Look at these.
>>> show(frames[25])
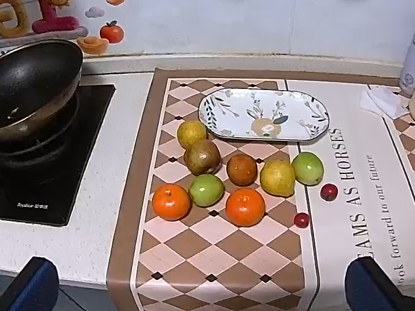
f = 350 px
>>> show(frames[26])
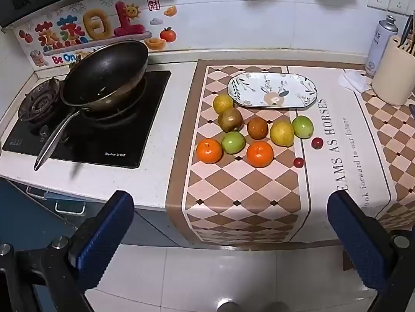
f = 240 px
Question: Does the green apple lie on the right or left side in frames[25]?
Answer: right

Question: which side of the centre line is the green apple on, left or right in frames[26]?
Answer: right

